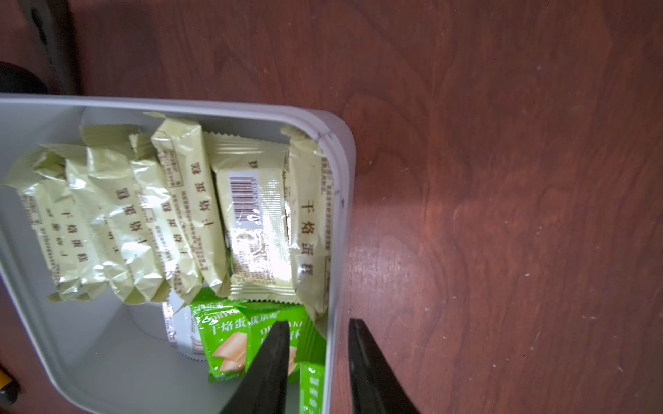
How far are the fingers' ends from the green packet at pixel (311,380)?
2.8 cm.

